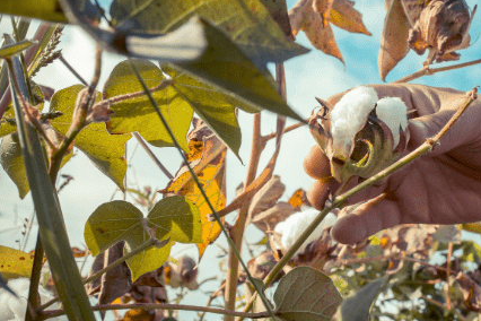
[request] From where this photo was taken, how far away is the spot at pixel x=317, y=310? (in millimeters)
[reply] In this image, the depth of the spot at pixel x=317, y=310 is roughly 258 mm.
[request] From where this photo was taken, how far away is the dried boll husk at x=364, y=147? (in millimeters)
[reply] In this image, the depth of the dried boll husk at x=364, y=147 is roughly 288 mm.
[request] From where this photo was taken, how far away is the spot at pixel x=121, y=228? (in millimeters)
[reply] In this image, the depth of the spot at pixel x=121, y=228 is roughly 294 mm.
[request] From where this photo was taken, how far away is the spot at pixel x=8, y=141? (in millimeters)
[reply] In this image, the depth of the spot at pixel x=8, y=141 is roughly 292 mm.
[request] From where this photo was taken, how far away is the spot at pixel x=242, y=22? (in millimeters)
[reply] In this image, the depth of the spot at pixel x=242, y=22 is roughly 170 mm.
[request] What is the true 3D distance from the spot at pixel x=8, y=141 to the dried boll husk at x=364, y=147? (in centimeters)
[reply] The segment joining the spot at pixel x=8, y=141 and the dried boll husk at x=364, y=147 has a length of 17.2 cm.
